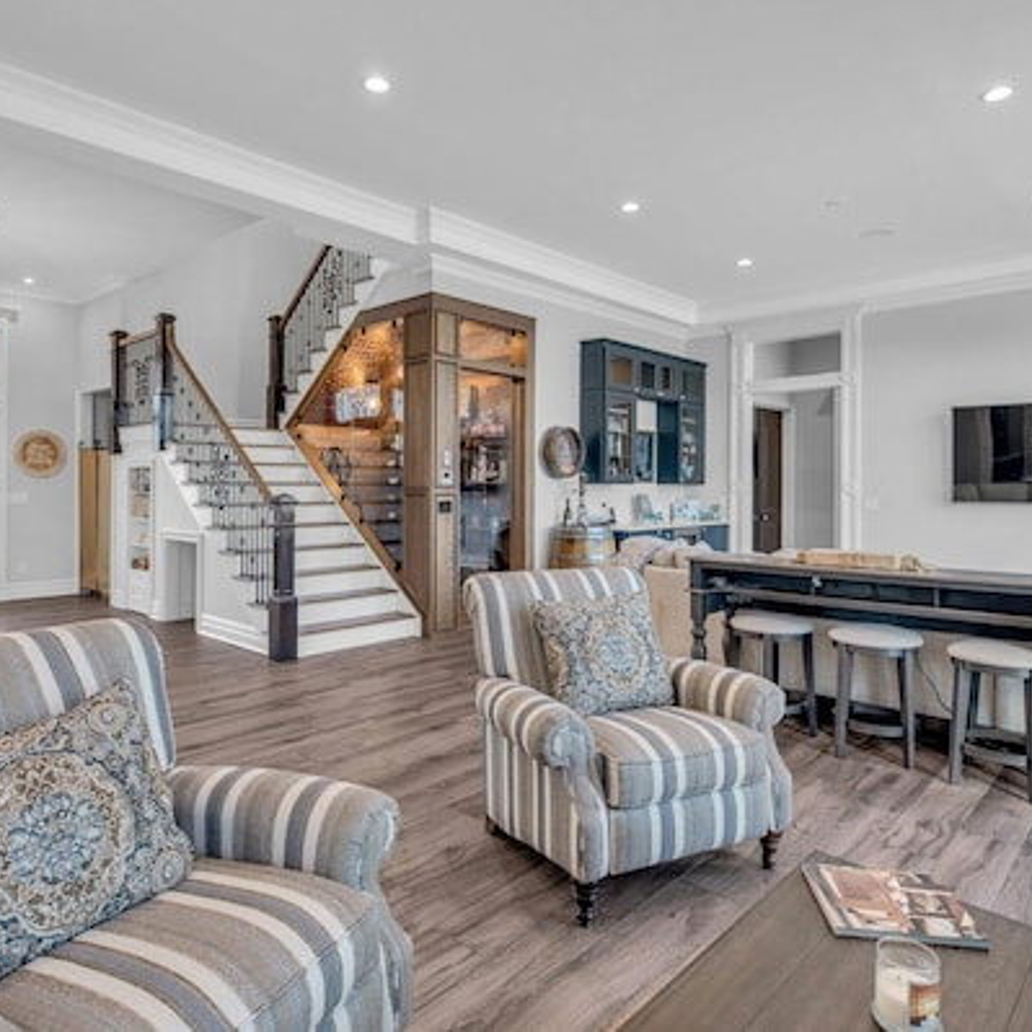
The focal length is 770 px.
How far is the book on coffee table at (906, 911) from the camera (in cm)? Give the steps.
Opposite edges: (802, 869), (988, 948)
True size ≈ 41.5 cm
Size in the image = √((988 - 802)² + (948 - 869)²) = 202 px
Distance = focal length · true size / size in the image = 770 · 41.5 / 202 = 158.2 cm
